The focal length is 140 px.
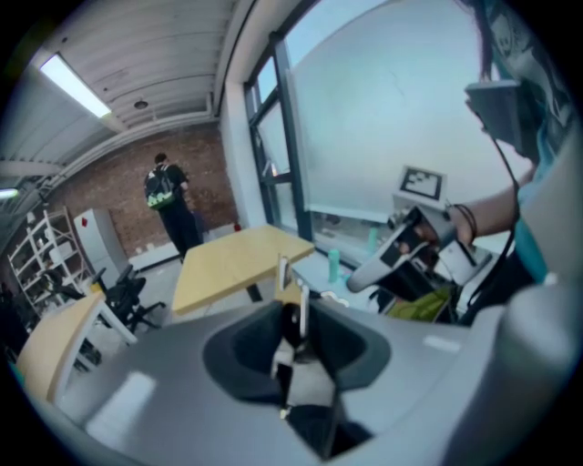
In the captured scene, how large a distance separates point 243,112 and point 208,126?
52.14 inches

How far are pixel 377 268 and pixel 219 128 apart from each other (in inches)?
138.19

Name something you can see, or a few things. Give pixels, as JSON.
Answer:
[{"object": "person", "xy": [164, 197]}]

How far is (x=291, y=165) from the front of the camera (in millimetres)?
1103

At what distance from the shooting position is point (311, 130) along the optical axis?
3.072ft

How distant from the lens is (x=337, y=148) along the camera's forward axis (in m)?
0.82

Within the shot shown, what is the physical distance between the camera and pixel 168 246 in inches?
88.78

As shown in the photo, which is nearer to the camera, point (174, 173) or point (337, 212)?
point (337, 212)

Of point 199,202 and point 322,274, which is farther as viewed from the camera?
point 199,202

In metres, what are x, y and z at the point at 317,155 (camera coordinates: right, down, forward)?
(0.190, -0.615, 0.986)

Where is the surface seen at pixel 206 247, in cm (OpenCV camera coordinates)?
(-58.0, 9.3, 82.6)

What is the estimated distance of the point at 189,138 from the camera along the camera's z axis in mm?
2028

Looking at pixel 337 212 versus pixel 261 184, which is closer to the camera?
pixel 337 212

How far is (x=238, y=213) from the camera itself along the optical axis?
9.806 ft

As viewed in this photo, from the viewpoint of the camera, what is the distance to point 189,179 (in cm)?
227.0

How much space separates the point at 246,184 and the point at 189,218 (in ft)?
2.92

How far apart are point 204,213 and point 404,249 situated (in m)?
3.19

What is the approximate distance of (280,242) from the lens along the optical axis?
0.71m
